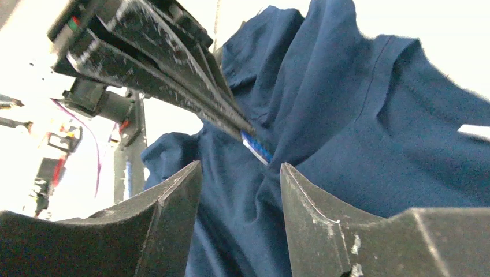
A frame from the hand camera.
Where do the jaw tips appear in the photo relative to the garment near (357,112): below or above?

below

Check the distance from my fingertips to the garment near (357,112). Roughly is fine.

11 centimeters

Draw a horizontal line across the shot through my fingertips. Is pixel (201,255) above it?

no

